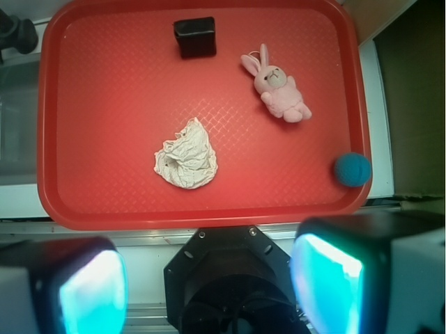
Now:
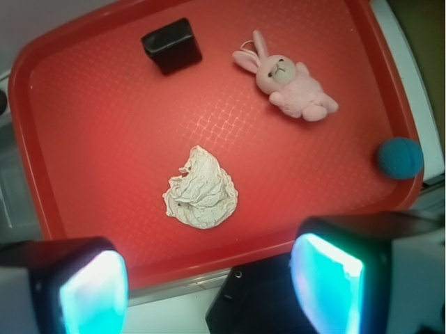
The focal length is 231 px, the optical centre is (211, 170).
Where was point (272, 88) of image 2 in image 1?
[264, 89]
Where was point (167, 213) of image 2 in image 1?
[154, 169]
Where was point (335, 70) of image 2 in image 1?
[317, 92]
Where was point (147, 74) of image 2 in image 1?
[168, 54]
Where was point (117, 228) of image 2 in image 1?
[106, 173]
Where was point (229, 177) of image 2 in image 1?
[214, 151]
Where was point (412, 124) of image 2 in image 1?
[368, 147]
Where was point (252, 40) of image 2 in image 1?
[259, 51]
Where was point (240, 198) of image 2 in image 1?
[218, 171]
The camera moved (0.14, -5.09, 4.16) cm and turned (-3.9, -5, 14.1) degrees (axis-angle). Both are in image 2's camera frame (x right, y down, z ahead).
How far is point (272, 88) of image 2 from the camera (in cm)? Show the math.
In image 1: (264, 89)
Lens distortion: small
Without the rotation = (264, 89) rotated by (3.9, 5, -14.1) degrees = (263, 55)
Disparity in y = 55 - 88 = -33 px
Pixels from centre = 55 - 170 = -115 px
Depth = (focal length * move down - pixels from centre * move ahead) / disparity = (231 * (-5.09) - (-115) * 4.16) / (-33) = (-1175.79 - (-478.4)) / (-33) = -697.39 / (-33) = 21.1 cm
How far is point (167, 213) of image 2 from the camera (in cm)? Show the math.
In image 1: (154, 169)
Lens distortion: small
Without the rotation = (154, 169) rotated by (3.9, 5, -14.1) degrees = (174, 165)
Disparity in y = 165 - 213 = -48 px
Pixels from centre = 165 - 170 = -5 px
Depth = (focal length * move down - pixels from centre * move ahead) / disparity = (231 * (-5.09) - (-5) * 4.16) / (-48) = (-1175.79 - (-20.8)) / (-48) = -1154.99 / (-48) = 24.1 cm
